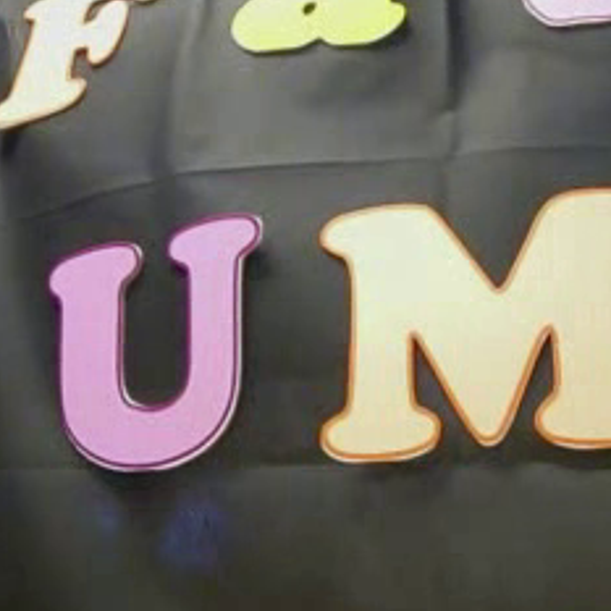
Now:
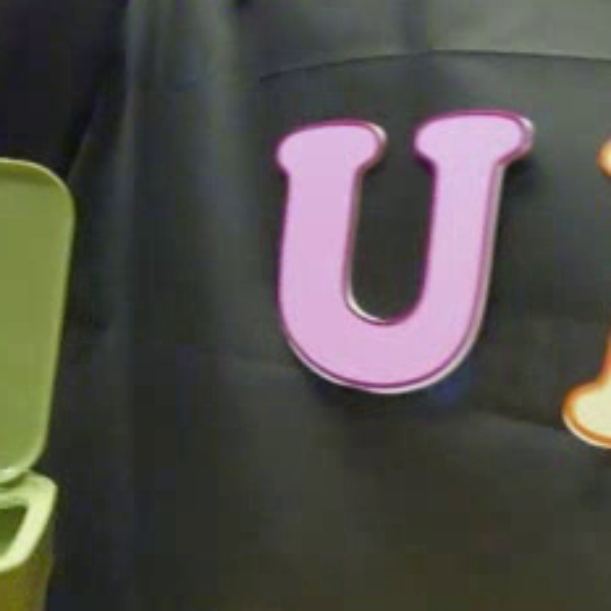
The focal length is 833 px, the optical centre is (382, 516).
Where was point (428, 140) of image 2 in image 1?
[179, 247]
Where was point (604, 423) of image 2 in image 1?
[355, 443]
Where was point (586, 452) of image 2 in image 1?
[344, 473]
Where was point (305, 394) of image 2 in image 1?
[91, 487]
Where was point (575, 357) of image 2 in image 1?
[320, 403]
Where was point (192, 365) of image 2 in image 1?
out of view
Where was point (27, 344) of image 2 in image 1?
out of view
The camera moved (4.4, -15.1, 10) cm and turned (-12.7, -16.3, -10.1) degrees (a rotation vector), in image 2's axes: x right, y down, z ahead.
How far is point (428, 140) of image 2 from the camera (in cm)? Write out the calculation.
Match in image 1: (179, 247)
Lens distortion: too large to triangulate
Depth ~ 72.4 cm
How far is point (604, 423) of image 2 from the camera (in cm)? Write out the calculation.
Match in image 1: (355, 443)
Lens distortion: too large to triangulate
Depth ~ 65.7 cm
